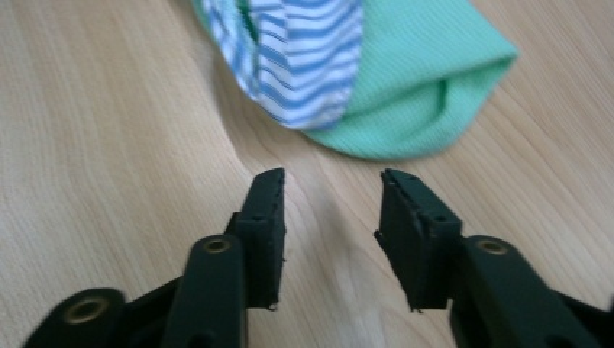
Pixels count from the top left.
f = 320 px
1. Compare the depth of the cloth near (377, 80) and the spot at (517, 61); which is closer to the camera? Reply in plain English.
From the camera's viewpoint, the closer of the cloth near (377, 80) and the spot at (517, 61) is the cloth near (377, 80).
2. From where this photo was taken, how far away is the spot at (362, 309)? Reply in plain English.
Seen from the camera, the spot at (362, 309) lies at a depth of 12.7cm.
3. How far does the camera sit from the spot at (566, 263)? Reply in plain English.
The spot at (566, 263) lies at roughly 15.0cm from the camera.
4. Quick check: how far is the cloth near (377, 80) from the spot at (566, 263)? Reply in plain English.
The Euclidean distance from the cloth near (377, 80) to the spot at (566, 263) measures 12.7cm.
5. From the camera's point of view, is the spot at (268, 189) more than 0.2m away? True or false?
false
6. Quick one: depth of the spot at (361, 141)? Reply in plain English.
In camera coordinates, the spot at (361, 141) has a depth of 14.1cm.
